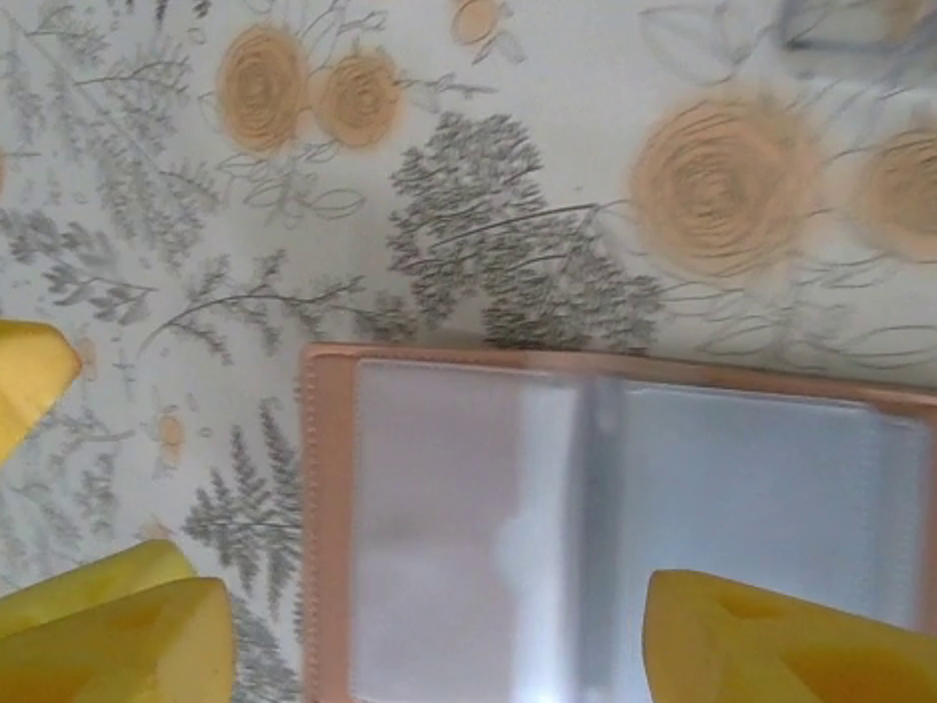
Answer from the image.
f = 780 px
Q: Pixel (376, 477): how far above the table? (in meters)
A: 0.016
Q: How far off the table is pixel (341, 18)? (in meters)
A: 0.000
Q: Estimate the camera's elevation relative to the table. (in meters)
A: 0.182
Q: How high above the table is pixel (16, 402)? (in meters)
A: 0.081
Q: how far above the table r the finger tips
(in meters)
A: 0.108
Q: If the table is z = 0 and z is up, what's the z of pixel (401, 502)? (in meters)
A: 0.015
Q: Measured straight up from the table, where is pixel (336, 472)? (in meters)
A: 0.019
